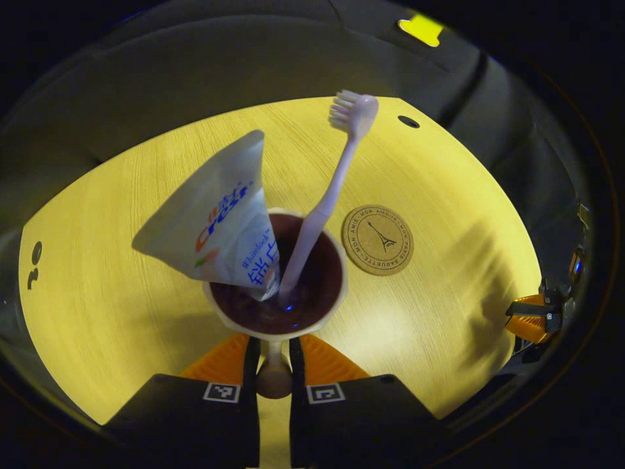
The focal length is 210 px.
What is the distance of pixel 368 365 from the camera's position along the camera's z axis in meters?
0.18

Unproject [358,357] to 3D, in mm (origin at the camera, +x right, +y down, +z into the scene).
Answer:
(55, 143, 180)

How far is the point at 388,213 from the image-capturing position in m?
0.26

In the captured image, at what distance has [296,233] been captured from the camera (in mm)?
128

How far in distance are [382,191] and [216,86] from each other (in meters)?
0.30

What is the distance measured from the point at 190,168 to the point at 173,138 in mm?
104

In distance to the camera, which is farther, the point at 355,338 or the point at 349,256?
the point at 349,256

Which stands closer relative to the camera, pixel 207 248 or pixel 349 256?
pixel 207 248

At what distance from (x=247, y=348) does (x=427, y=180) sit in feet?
1.18

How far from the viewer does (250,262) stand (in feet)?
0.28

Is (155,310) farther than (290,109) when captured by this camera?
No

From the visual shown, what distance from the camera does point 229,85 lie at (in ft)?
0.73

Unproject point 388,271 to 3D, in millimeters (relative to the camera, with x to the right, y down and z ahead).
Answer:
(89, 46, 225)

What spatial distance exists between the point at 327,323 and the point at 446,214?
26.0cm

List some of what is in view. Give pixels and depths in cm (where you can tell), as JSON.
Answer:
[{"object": "cork coaster", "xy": [377, 240], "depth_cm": 23.9}, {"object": "cup", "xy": [277, 312]}]

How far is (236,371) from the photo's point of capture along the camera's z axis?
7.4 cm

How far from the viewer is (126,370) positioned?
0.12 metres

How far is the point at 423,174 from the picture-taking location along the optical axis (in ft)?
1.02
